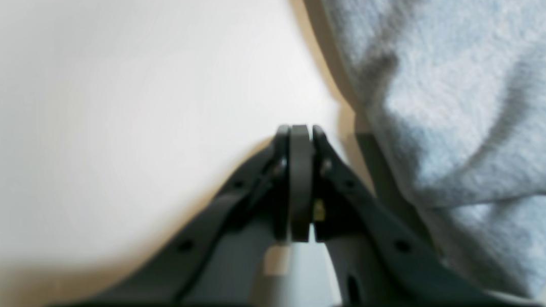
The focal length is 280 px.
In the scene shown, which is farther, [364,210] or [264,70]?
[264,70]

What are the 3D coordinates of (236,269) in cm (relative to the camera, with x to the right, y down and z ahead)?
(-1.0, 3.1, 7.6)

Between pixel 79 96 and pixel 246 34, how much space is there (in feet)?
0.227

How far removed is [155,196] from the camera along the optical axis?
11.7 centimetres

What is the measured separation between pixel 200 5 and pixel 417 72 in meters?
0.088

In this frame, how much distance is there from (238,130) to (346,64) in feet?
0.166

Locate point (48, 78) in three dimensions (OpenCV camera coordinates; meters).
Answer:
(-0.086, -0.029, 0.114)

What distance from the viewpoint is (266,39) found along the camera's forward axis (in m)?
0.113

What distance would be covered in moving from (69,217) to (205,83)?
0.250 feet

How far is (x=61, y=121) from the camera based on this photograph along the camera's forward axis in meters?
0.114

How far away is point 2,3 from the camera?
0.368 ft

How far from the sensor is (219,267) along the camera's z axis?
0.066 meters

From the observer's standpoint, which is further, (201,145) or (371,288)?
(201,145)

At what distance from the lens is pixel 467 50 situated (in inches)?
4.14

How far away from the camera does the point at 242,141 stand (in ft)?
0.381

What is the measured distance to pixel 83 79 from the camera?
0.113 metres

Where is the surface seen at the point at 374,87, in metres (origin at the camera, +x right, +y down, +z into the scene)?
(0.039, -0.025, 0.103)

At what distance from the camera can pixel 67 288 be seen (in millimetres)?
121

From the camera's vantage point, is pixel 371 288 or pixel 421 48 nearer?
pixel 371 288

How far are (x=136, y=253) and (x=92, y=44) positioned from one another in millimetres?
85

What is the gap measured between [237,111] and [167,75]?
0.030 meters
